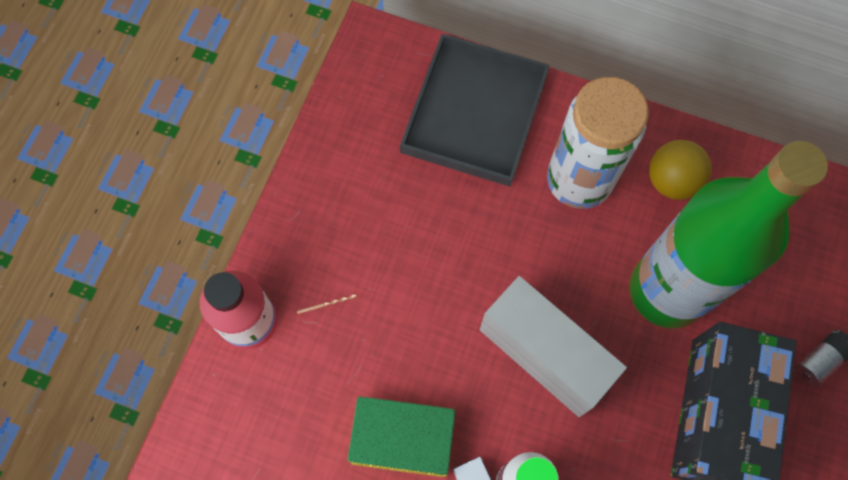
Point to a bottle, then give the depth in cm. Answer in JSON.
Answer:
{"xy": [238, 309], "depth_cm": 71.4}

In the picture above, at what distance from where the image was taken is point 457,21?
1068mm

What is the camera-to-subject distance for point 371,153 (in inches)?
33.96

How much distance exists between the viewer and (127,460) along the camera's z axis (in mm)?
1583

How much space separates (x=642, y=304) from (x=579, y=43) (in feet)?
1.192

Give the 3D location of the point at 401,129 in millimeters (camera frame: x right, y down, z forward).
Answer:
(-23, -111, 871)

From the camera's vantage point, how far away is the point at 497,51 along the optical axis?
2.884 ft

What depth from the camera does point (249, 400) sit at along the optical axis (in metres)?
0.787

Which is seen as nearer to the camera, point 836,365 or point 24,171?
point 836,365

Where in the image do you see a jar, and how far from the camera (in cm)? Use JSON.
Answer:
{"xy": [597, 141], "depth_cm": 70.5}

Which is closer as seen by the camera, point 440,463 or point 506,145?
point 440,463

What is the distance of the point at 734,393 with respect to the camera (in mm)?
711

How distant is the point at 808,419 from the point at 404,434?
1.198ft

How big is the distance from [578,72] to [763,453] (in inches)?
21.23

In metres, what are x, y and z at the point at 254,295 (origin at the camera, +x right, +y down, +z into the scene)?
(-0.142, 0.046, 0.727)

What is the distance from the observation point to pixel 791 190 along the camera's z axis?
1.769 ft

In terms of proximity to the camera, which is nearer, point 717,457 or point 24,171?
point 717,457

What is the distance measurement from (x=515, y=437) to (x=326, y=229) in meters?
0.263

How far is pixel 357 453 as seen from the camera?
735 mm
